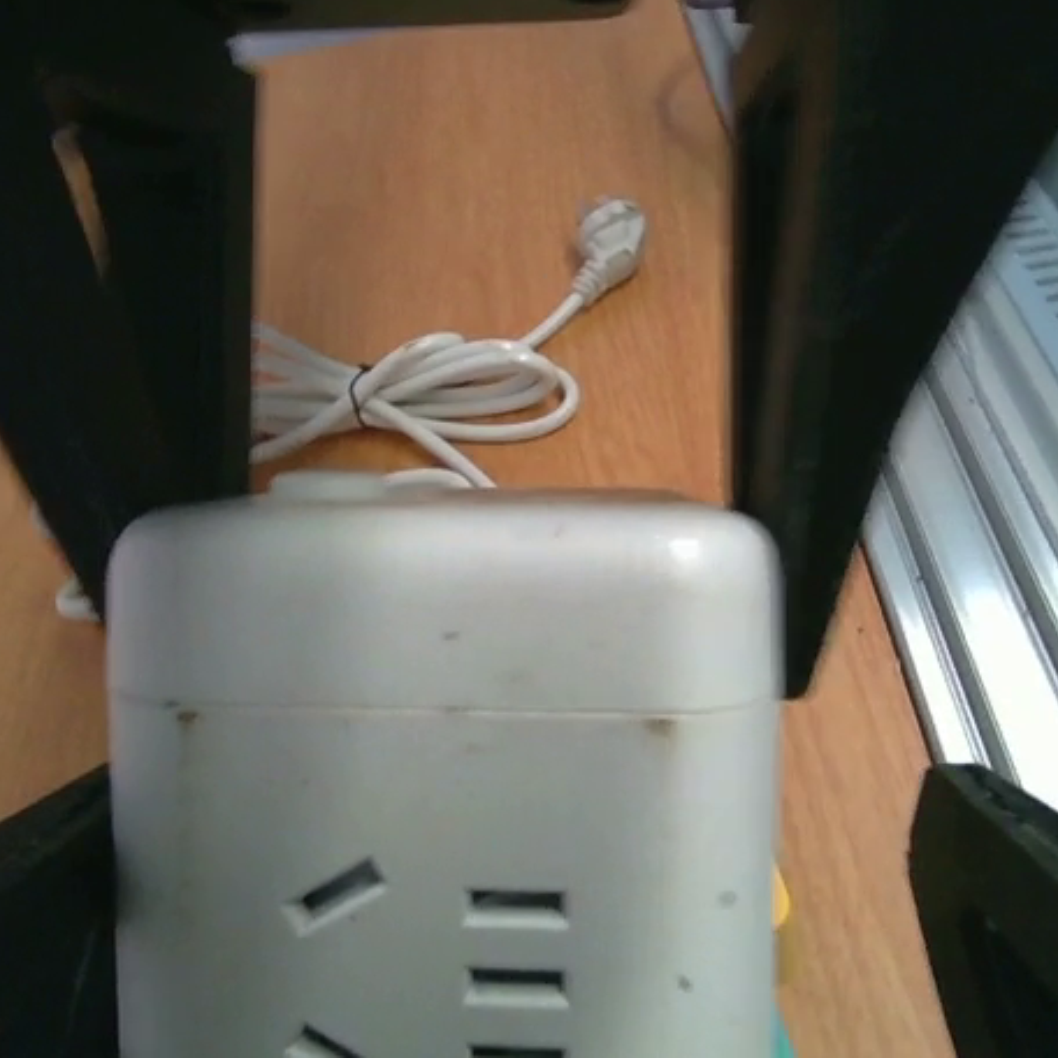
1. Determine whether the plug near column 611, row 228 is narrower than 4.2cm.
Yes.
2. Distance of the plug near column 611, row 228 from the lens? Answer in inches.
It's roughly 17in from the lens.
